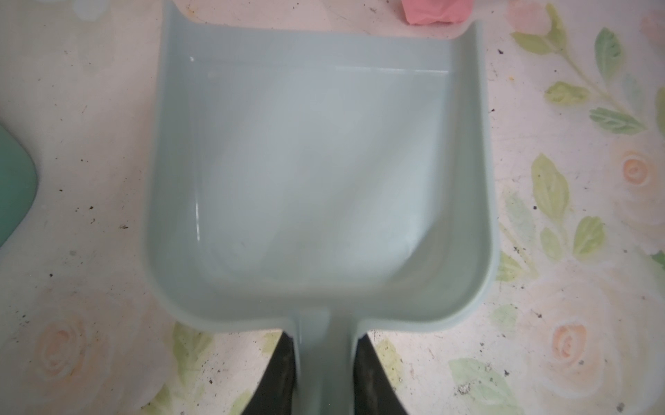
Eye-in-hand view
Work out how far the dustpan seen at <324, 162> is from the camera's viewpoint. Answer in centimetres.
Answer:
about 9.6 cm
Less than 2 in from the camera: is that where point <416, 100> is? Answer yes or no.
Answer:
no
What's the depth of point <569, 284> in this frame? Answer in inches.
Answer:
about 7.2 in
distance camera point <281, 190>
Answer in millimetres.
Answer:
about 95 mm
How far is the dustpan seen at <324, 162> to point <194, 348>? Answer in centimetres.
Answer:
about 16.3 cm
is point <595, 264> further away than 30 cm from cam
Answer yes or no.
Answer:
no
